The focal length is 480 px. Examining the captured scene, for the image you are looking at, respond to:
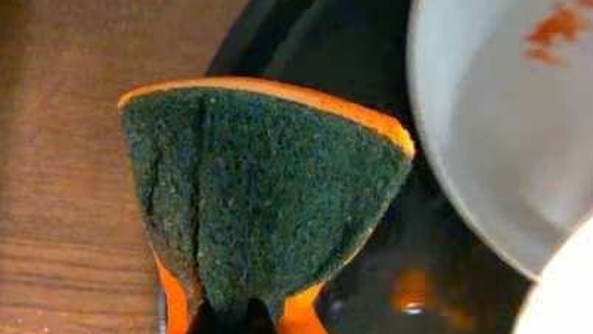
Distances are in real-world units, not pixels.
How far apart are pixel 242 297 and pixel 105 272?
0.445 feet

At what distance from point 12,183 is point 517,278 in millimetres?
213

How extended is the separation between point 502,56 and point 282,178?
13.8 cm

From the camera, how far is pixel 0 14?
0.648 ft

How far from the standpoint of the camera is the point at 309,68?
7.62 inches

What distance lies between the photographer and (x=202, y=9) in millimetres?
198

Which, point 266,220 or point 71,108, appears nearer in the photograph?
point 266,220

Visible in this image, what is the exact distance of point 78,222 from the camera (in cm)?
19.9

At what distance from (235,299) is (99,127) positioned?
0.460ft

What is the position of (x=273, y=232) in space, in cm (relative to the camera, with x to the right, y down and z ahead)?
(-0.4, 1.2, 8.8)

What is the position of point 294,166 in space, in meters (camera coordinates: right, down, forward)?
(-0.001, 0.000, 0.088)

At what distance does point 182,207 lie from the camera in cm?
8.8

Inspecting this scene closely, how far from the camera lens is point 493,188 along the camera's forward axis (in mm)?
194

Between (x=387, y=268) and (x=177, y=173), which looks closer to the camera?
(x=177, y=173)

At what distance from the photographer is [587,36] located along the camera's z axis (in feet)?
0.629

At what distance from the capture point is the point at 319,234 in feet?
0.297

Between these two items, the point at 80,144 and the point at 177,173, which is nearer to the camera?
the point at 177,173
